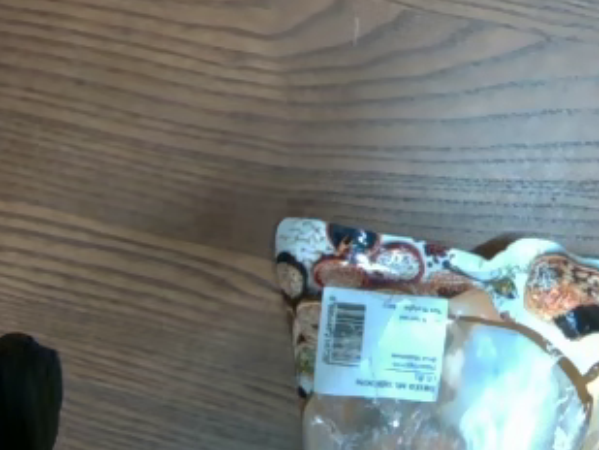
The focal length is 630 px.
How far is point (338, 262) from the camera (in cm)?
25.5
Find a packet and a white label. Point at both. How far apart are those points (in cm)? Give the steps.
Packet: at (462, 350), depth ≈ 24.6 cm
White label: at (380, 328), depth ≈ 24.2 cm
Difference in the image plane ≈ 3.3 cm
Depth difference = 24.6 - 24.2 = 0.4 cm
Distance = √(difference in the image plane² + depth difference²) = √(3.3² + 0.4²) = 3.3 cm
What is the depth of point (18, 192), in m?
0.286
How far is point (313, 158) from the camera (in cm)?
28.1
